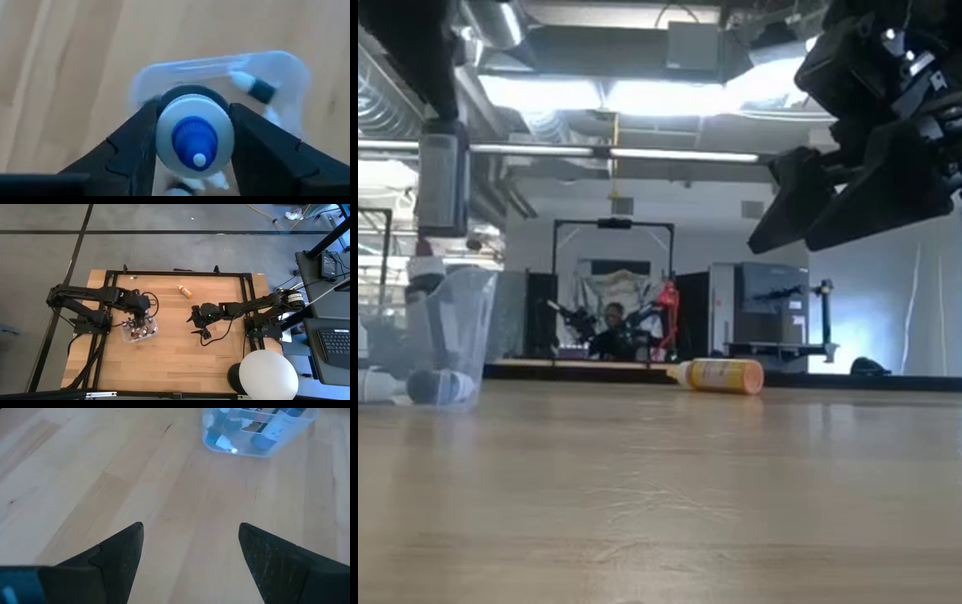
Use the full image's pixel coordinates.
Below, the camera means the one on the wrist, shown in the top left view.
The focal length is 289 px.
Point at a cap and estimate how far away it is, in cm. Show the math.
Position in the image: (194, 121)
Opposite edges: (177, 124), (213, 161)
Apparent size = sqrt((213 - 177)^2 + (161 - 124)^2) = 52 px
Physical size: about 1.5 cm
Depth = focal length * physical size / apparent size = 289 * 1.5 / 52 = 8.3 cm
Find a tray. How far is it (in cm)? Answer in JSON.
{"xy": [288, 70], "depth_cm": 29.5}
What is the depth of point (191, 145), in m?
0.084
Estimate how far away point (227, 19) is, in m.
0.306
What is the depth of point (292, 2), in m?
0.299
